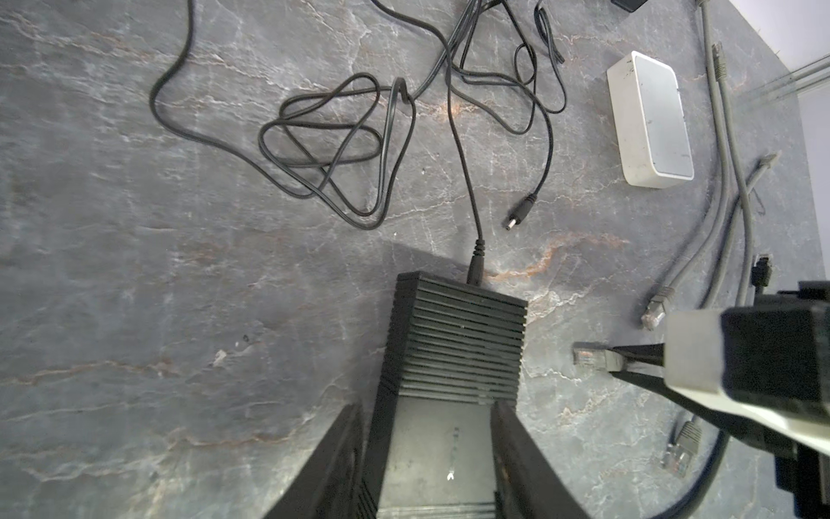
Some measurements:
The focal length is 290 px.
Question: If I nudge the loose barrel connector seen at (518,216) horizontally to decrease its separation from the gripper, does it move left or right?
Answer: left

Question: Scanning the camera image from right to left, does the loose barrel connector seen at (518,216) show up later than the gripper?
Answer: no

